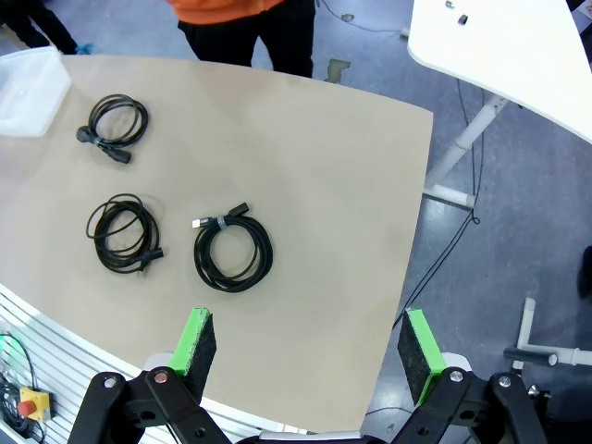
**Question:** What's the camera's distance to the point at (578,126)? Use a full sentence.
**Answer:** The range from the camera to the point at (578,126) is 591 mm.

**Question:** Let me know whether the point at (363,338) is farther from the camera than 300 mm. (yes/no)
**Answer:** Yes.

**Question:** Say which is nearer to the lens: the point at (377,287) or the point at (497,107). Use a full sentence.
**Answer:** In this photo, of the point at (377,287) and the point at (497,107), the one closer to the camera is the point at (377,287).

